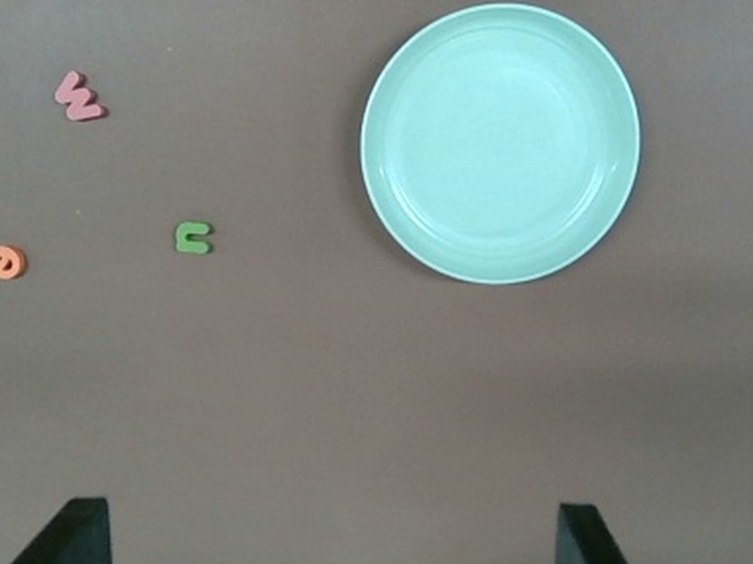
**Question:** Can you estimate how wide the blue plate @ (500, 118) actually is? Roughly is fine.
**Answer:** Roughly 198 mm.

